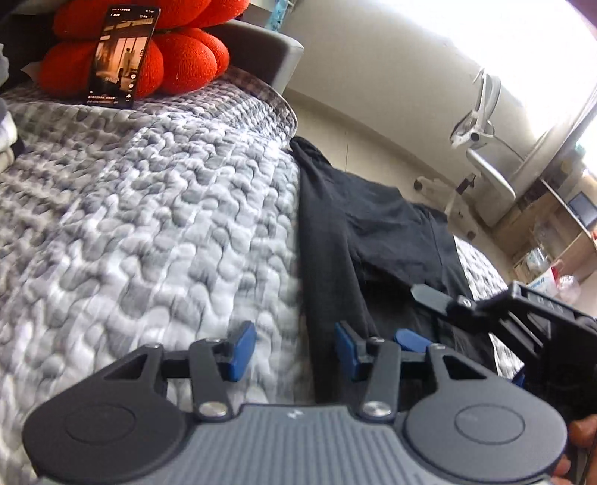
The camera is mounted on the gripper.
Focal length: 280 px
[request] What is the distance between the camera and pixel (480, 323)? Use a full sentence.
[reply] The distance between the lens and pixel (480, 323) is 12.9 centimeters.
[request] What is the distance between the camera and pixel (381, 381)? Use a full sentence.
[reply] The distance between the lens and pixel (381, 381) is 7.4 centimeters.
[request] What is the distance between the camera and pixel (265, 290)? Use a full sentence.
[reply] The distance between the lens and pixel (265, 290) is 19.0 centimeters.
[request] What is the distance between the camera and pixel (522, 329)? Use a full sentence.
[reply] The distance between the lens and pixel (522, 329) is 11.4 centimeters.
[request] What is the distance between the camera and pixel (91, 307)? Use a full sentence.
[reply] The distance between the lens and pixel (91, 307) is 12.3 centimeters.
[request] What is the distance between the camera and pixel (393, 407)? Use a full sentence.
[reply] The distance between the lens and pixel (393, 407) is 6.1 centimeters.
